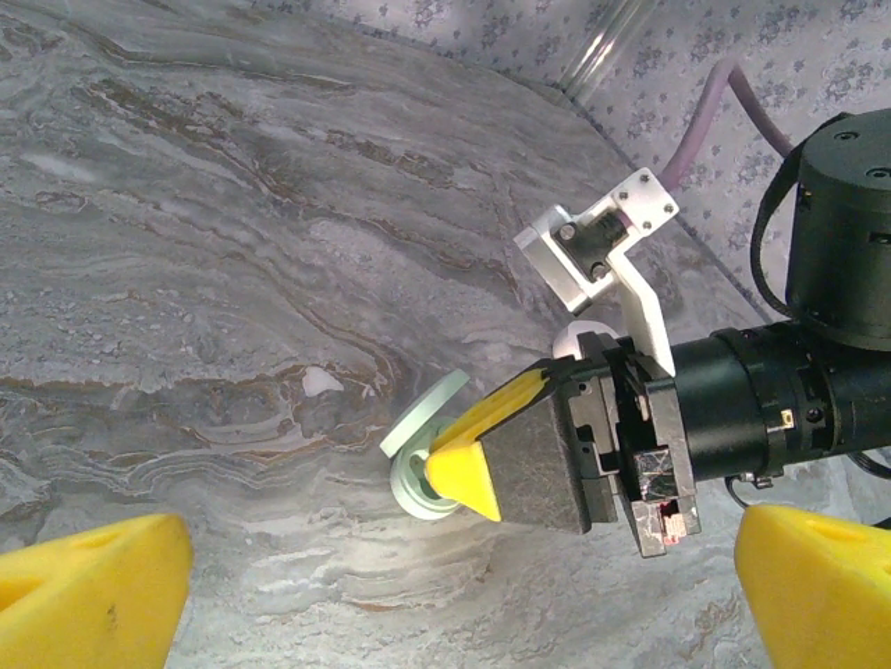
Measured from the fingertips, the case at (418, 481) is 17.0 cm away.
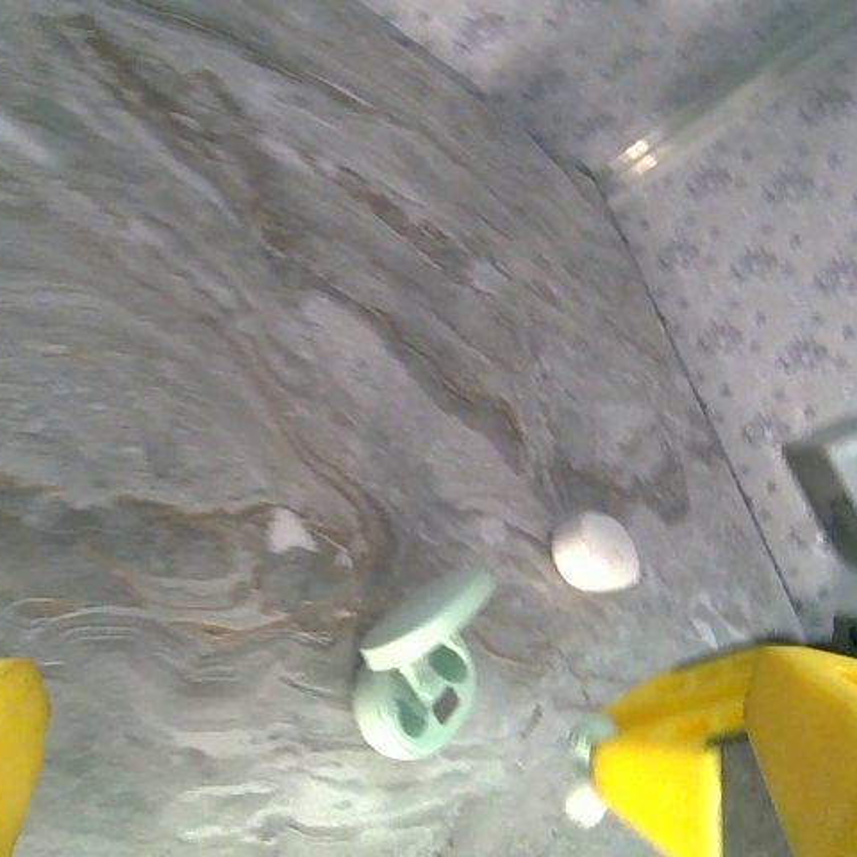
Measured from the fingertips, the white oval pod is 30.9 cm away.
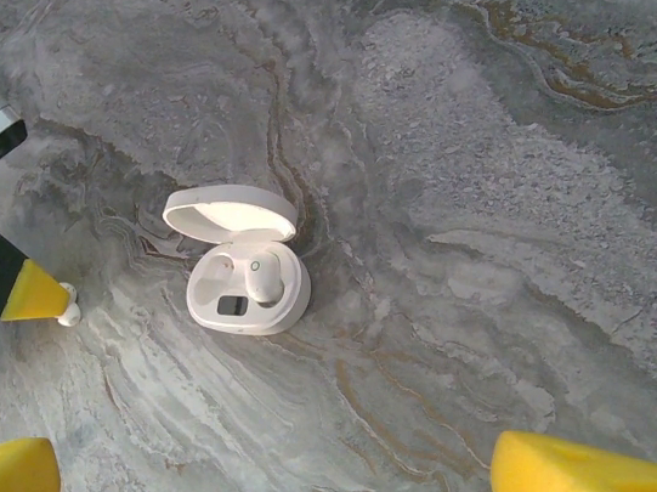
Measured from the fingertips, the white charging case at (244, 278) is 11.3 cm away.
